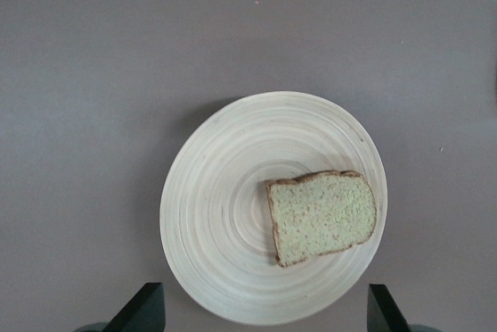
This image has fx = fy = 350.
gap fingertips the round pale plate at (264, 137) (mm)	289
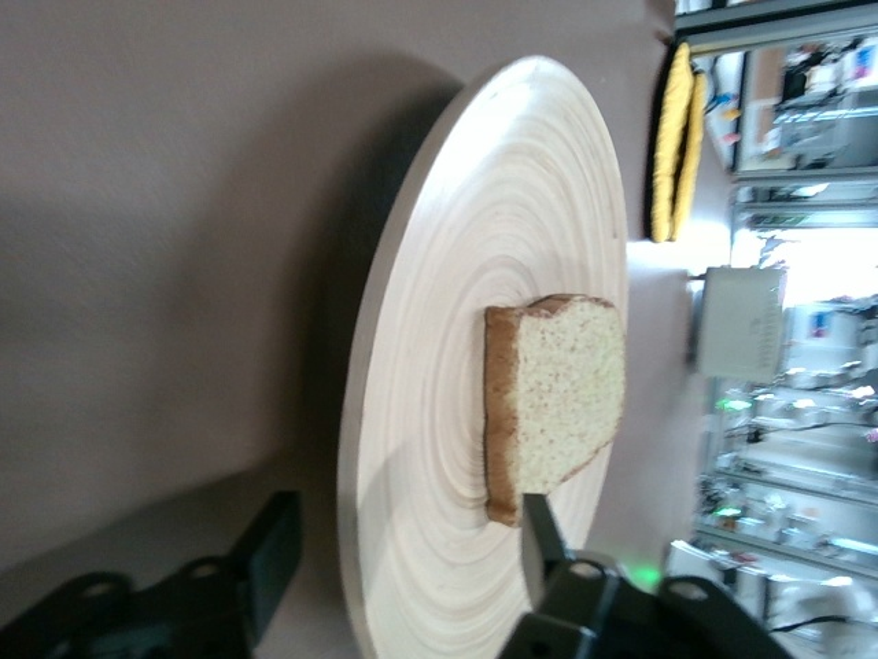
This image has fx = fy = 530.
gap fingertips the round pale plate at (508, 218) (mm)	157
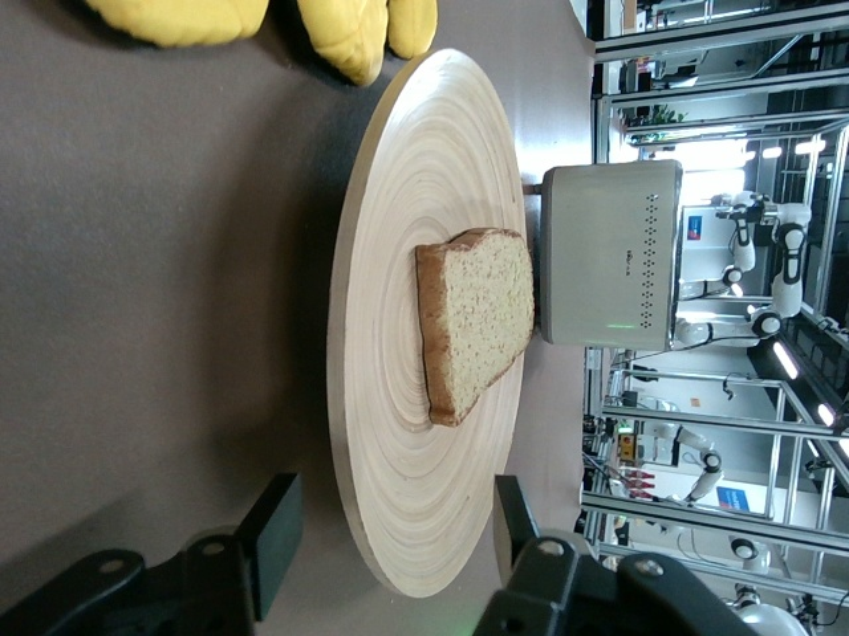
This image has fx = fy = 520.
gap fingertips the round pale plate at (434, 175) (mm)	207
